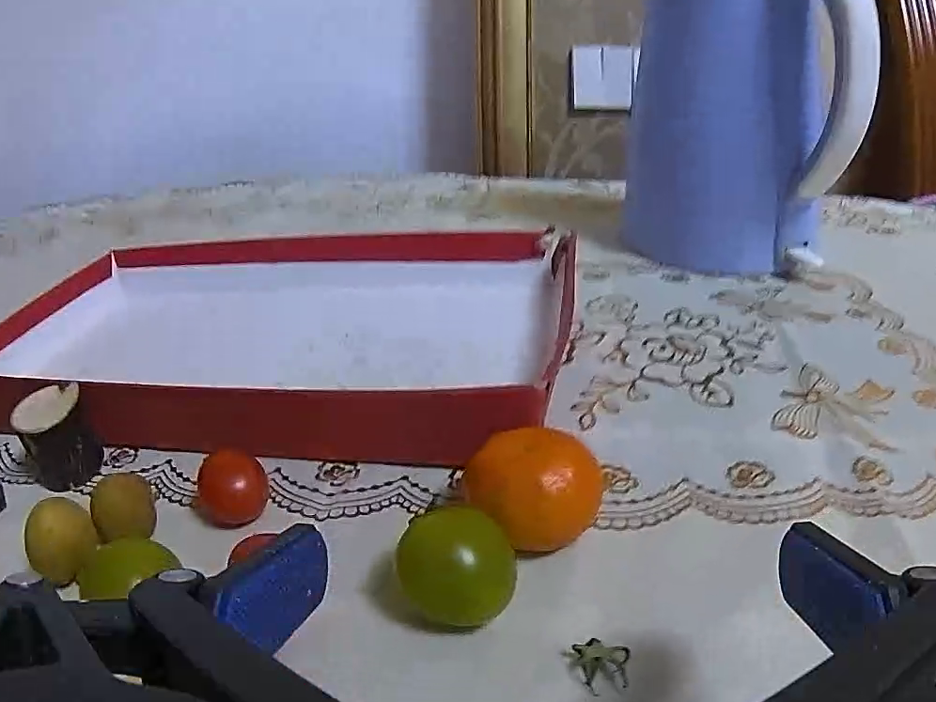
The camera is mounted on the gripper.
**Question:** If the camera moved only as far as the blue kettle is away, would it still fall short of the green tomato at pixel (456, 560)?
**Answer:** No

**Question:** In standard image coordinates, is the x value of the blue kettle less than half the image width?
**Answer:** No

**Question:** Would it be a mistake to say the blue kettle is farther from the camera than the stray red tomato at pixel (231, 480)?
**Answer:** No

**Question:** To keep the blue kettle from colliding with the orange at pixel (534, 480), which sideways direction in the image should it not be moved, right or left?
**Answer:** Left

**Question:** False or true: the stray red tomato at pixel (231, 480) is not larger than the blue kettle in real life?
**Answer:** True

**Question:** Which way does the green tomato at pixel (456, 560) slide in the picture if it's pulled away from the stray red tomato at pixel (231, 480), right or left?
**Answer:** Right

